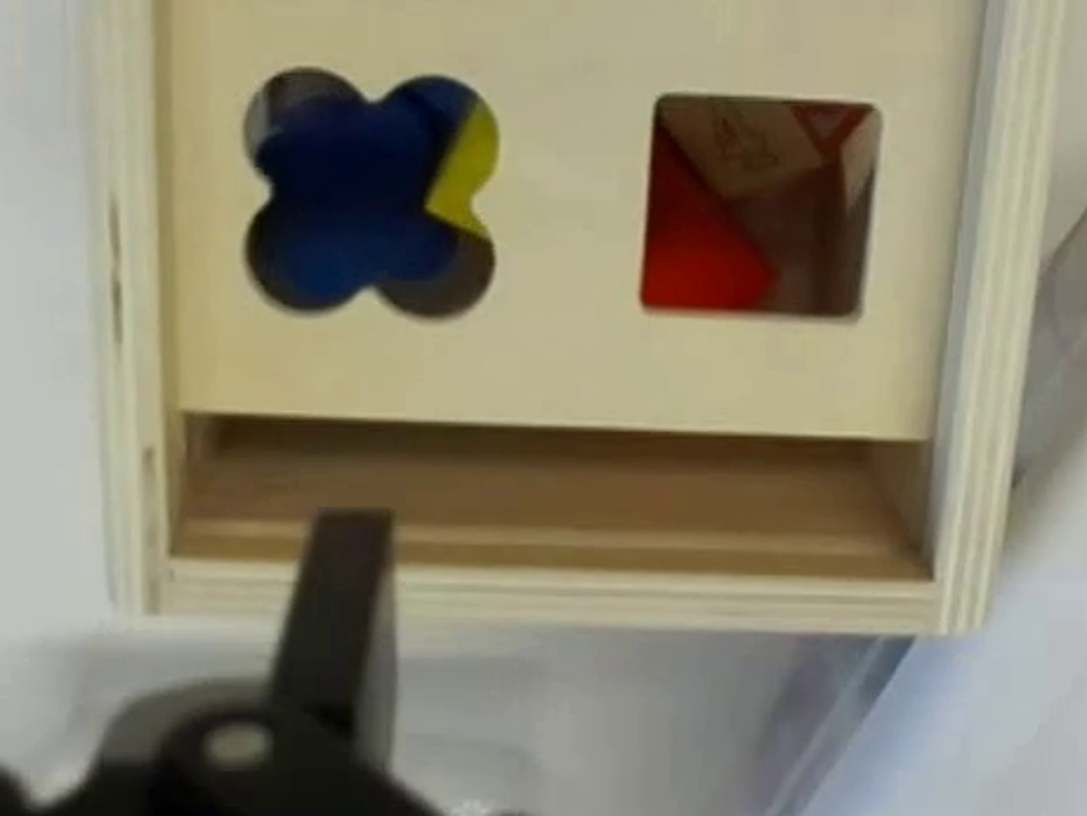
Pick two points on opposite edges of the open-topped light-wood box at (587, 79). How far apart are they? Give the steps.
True span ≈ 13.9 cm
Edges: (88, 79), (1050, 79)
Span in the image = 1050 - 88 = 962 px
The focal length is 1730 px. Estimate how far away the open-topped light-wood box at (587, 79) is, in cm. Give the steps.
Distance = focal length * true span / span in the image = 1730 * 13.9 / 962 = 25.0 cm
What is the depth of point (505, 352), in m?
0.270
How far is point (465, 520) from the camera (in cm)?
28.0
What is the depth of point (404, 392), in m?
0.271
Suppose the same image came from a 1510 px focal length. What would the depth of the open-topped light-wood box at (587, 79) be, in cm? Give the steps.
Distance = focal length * true span / span in the image = 1510 * 13.9 / 962 = 21.8 cm
